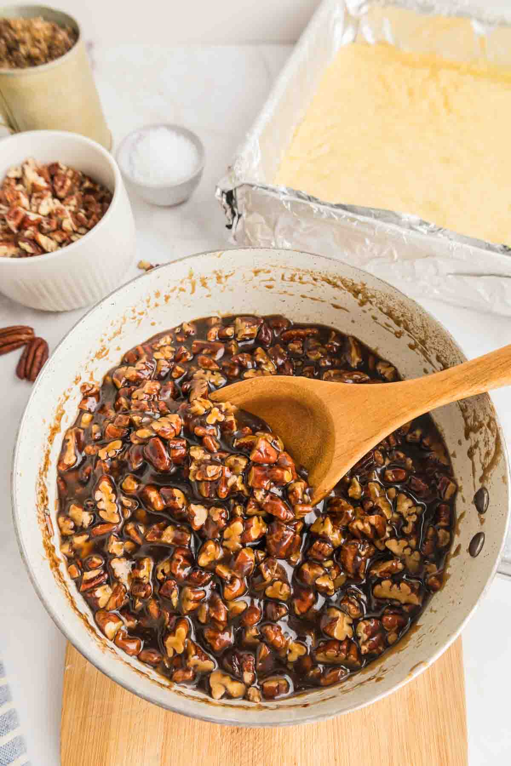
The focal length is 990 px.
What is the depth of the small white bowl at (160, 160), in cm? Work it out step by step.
Opposite edges: (116, 160), (204, 160)
True size ≈ 6.6 cm
Apparent size = 204 - 116 = 88 px
Depth = focal length * true size / apparent size = 990 * 6.6 / 88 = 74.2 cm
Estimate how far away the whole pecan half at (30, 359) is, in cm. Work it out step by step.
Opposite edges: (42, 338), (21, 380)
True size ≈ 3.3 cm
Apparent size = sqrt((42 - 21)^2 + (380 - 338)^2) = 47 px
Depth = focal length * true size / apparent size = 990 * 3.3 / 47 = 69.5 cm
